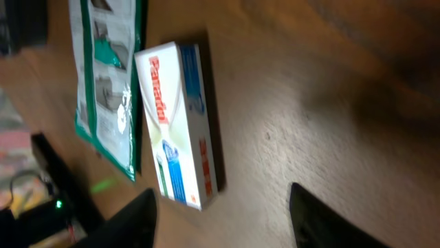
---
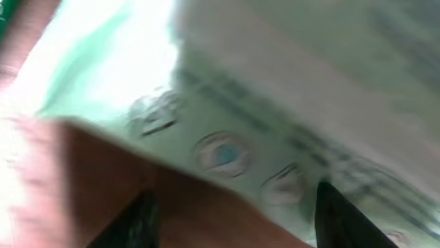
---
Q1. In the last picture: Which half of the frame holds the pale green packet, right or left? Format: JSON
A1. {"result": "right"}

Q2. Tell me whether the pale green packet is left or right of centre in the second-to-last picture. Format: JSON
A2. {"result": "left"}

